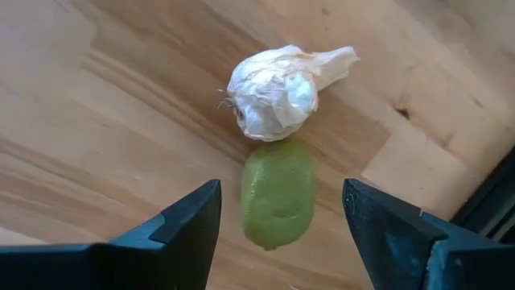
Operator: How far is the garlic bulb from the end effector fingertips?
[A] 1.1 centimeters [B] 4.1 centimeters [C] 0.5 centimeters [D] 2.1 centimeters
Robot: B
Operator: Give me the side offset to the green lime, measured from the fingertips.
Robot: 0.3 centimeters to the left
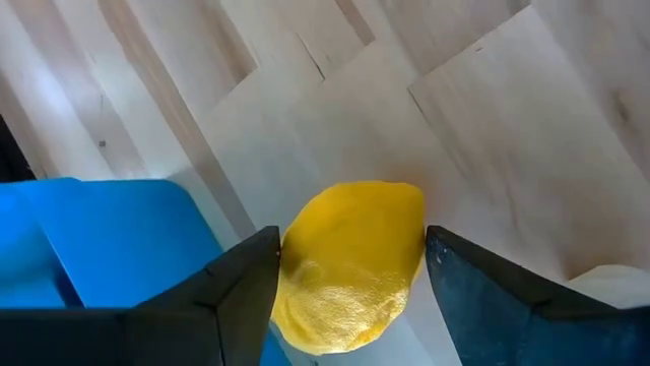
Operator: How far is the yellow lemon seen at (350, 258) from the end effector fingertips?
Robot: 1.6 centimeters
Operator: Give me the side offset to the blue basket seen at (103, 239), measured from the fingertips.
[A] 9.0 centimeters to the right [B] 9.0 centimeters to the left
Robot: B
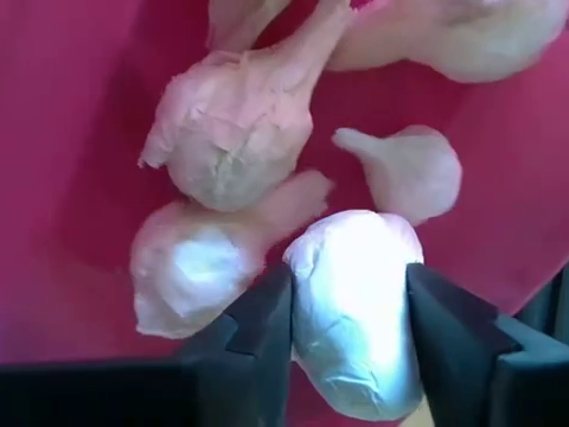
Operator: How far is the whitish garlic bulb seen at (357, 320) from the end effector fingertips?
[A] 2.5 centimeters [B] 5.0 centimeters
Robot: A
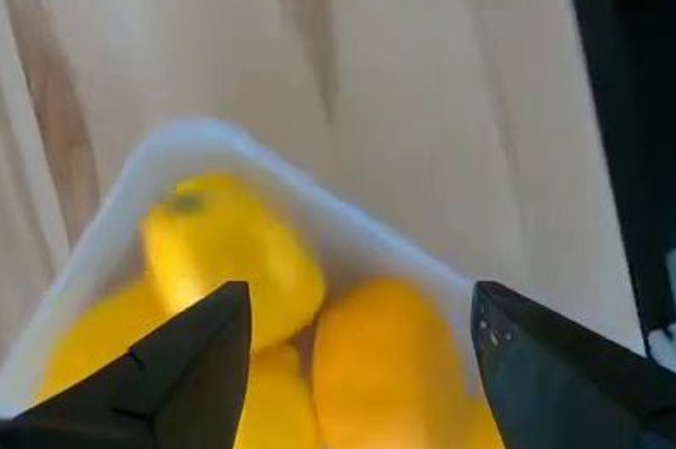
Operator: How far is the yellow lemons seen at (229, 259) from the end effector fingertips?
[A] 5.7 centimeters [B] 12.0 centimeters [C] 8.3 centimeters
Robot: A
